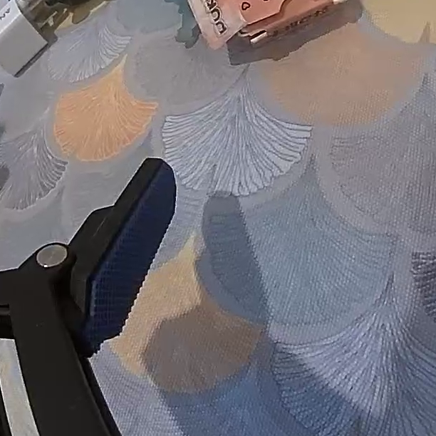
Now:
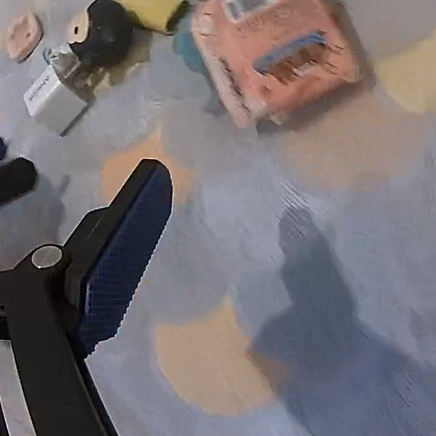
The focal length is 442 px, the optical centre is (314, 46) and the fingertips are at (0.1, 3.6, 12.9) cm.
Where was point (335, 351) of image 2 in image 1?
[317, 304]
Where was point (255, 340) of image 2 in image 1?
[221, 293]
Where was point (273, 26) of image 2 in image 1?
out of view
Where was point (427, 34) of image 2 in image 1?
out of view
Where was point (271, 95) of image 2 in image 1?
[251, 10]
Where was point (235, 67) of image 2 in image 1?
out of view
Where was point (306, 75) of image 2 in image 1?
out of view
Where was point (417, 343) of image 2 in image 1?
[416, 289]
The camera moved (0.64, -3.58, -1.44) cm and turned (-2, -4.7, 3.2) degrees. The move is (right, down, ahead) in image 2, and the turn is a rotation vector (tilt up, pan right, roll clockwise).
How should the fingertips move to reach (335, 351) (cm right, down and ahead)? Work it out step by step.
In image 1: (317, 304)
Lens distortion: too large to triangulate
Depth by eye ≈ 12.4 cm
Right of the camera ≈ 0.7 cm
Down from the camera ≈ 10.3 cm
Offset = (right, down, depth) − fingertips = (0.7, 10.3, 12.4) − (0.1, 3.6, 12.9) = (0.6, 6.7, -0.5) cm
Between the fingers? no
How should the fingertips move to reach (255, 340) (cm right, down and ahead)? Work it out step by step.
In image 1: (221, 293)
Lens distortion: too large to triangulate
Depth by eye ≈ 13.3 cm
Right of the camera ≈ -2.1 cm
Down from the camera ≈ 10.6 cm
Offset = (right, down, depth) − fingertips = (-2.1, 10.6, 13.3) − (0.1, 3.6, 12.9) = (-2.2, 7.0, 0.4) cm
Between the fingers? no
